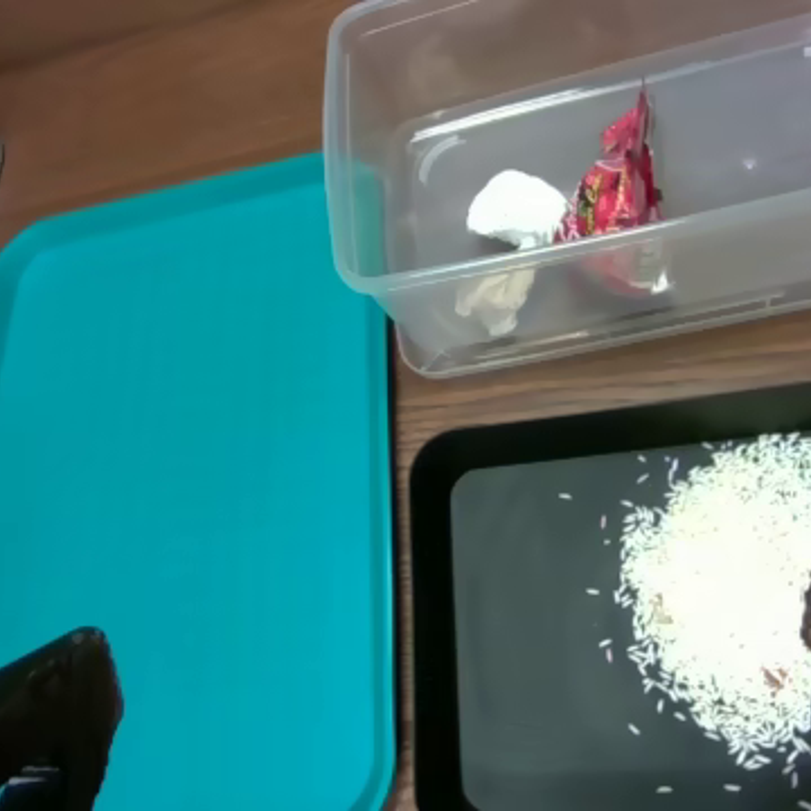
The left/right gap between the gripper fingers and the rice at (737, 589) measures 127 mm to the right.
The distance from the fingertips to the black tray at (503, 722) is 280 mm.
The off-center distance of the paper scrap at (514, 208) from the gripper centerline is 27 mm to the right.
The z-distance from the camera to the paper scrap at (514, 208) is 413 mm.
Before approaching the red wrapper at (616, 183), the arm must first move 81 mm to the right and 15 mm up.
Along where the gripper points, the separation between its tips and the rice at (737, 589) is 202 mm.
